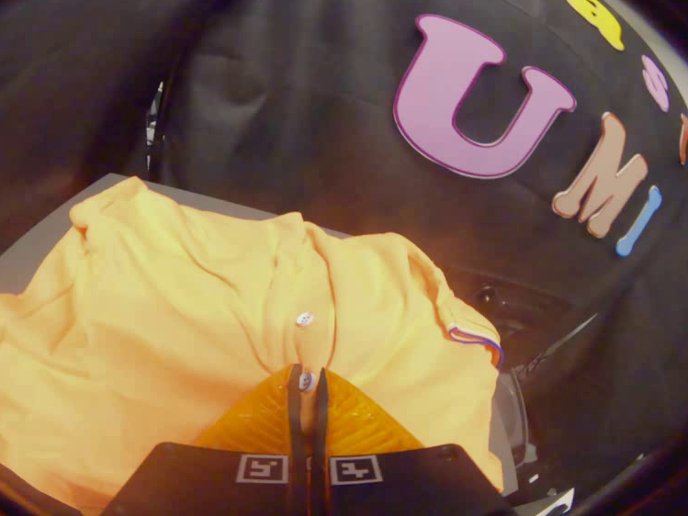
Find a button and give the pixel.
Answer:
(304, 319)

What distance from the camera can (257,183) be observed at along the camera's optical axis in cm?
49.4

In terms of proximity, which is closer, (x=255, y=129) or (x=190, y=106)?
(x=190, y=106)

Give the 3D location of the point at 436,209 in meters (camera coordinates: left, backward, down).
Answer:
(-0.176, -0.543, -0.103)

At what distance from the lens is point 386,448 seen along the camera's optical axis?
0.255 ft

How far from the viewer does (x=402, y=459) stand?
0.065 metres

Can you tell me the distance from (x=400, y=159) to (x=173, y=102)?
384 mm

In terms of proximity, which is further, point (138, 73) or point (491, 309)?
point (491, 309)

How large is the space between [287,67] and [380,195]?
0.296m

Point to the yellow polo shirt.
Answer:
[155,346]

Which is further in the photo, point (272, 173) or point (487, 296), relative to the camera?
point (272, 173)

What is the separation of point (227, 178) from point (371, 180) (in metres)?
0.249

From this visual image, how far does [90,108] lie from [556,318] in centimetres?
79.4

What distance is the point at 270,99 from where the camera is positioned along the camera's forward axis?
38.5 cm

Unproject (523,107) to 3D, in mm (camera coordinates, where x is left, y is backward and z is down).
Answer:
(-310, -380, -287)

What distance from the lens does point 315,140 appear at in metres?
0.454

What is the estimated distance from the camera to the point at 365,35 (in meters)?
0.326

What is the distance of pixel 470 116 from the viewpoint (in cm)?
41.0

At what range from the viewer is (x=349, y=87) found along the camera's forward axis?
392 millimetres
